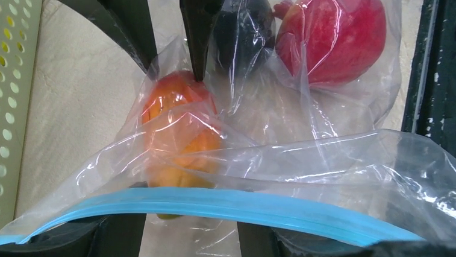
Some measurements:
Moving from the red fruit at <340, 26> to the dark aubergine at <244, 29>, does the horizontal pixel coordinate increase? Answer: no
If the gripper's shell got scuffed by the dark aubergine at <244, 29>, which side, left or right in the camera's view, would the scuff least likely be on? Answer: left
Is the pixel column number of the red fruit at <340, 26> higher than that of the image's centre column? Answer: yes
